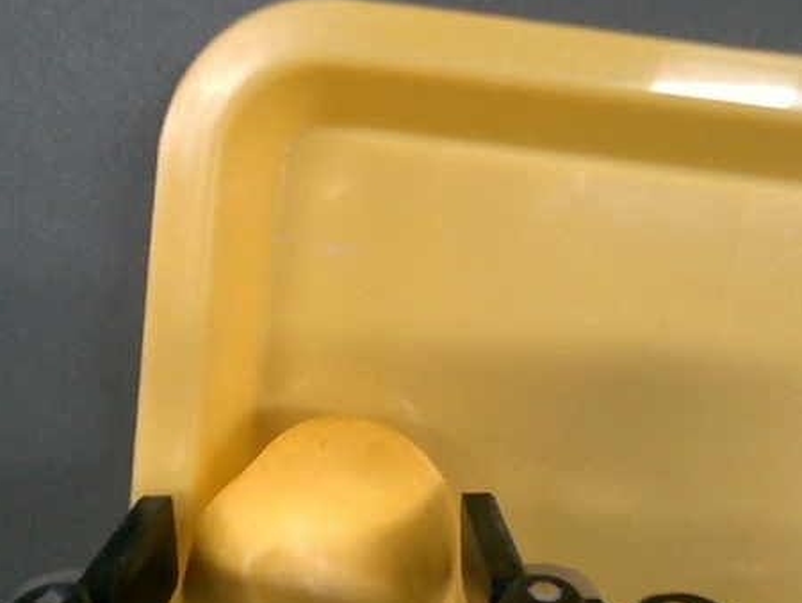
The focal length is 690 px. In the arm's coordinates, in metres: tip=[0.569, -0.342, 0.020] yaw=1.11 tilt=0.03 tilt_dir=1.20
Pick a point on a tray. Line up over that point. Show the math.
Tray: at (612, 266)
Going straight down, the gripper lands at: (318, 554)
Gap right in the picture: about 0.079 m
Gap up in the picture: about 0.066 m
Picture right, in the arm's axes = (cos(yaw), sin(yaw)) = (cos(1.11), sin(1.11)) = (0.445, 0.896)
Picture up, in the arm's axes = (-sin(yaw), cos(yaw)) = (-0.896, 0.445)
Move = gap right * picture right + gap up * picture up = 0.079 * (0.445, 0.896) + 0.066 * (-0.896, 0.445) = (-0.024, 0.100) m
Goal = tip + move = (0.569, -0.342) + (-0.024, 0.100) = (0.545, -0.242) m
Length of the move = sqrt((-0.024)^2 + 0.100^2) = 0.103 m
Lined up to begin with (within 0.02 m)? 0.103 >= 0.02, so no
